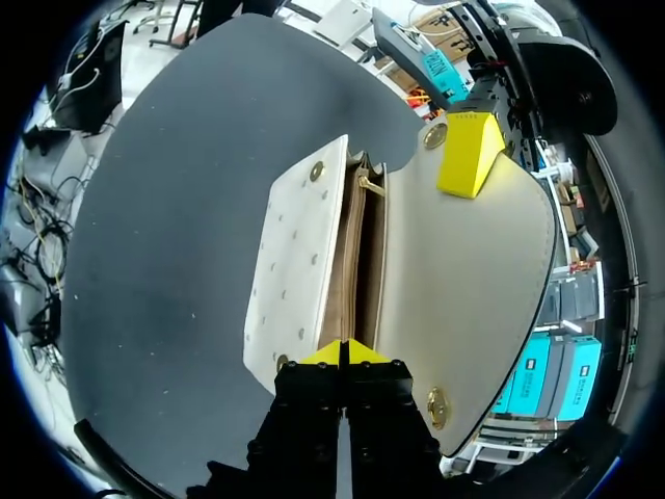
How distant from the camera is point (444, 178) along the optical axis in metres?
0.086

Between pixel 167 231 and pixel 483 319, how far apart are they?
242 mm

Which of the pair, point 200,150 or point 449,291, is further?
point 200,150

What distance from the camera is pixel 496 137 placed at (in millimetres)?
67

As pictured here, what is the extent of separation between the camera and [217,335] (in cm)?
18.0

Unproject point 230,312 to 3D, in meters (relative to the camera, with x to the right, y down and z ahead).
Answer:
(-0.111, 0.054, 0.192)

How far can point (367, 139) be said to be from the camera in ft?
1.197

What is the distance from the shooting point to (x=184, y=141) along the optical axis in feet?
0.561

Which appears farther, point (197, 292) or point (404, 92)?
point (404, 92)

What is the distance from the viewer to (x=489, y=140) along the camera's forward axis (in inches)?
2.65

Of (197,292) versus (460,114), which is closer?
(460,114)

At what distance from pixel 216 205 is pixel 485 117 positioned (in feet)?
0.758

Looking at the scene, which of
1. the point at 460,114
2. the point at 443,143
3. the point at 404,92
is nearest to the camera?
the point at 460,114

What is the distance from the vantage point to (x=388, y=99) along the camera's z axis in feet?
1.504

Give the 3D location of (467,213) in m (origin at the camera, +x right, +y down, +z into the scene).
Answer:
(0.052, -0.018, 0.080)

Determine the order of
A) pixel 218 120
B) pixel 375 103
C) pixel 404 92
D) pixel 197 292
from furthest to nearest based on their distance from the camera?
pixel 404 92 > pixel 375 103 > pixel 218 120 > pixel 197 292

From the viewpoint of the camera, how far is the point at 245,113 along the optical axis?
0.726 ft

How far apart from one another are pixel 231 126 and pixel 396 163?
32.4 centimetres

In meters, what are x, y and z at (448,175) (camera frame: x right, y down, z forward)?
(0.046, -0.036, 0.084)

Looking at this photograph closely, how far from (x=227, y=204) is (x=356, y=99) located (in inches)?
14.02

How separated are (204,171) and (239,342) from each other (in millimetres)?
183

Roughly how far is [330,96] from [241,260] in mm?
331

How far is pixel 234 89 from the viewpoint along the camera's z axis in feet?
0.688
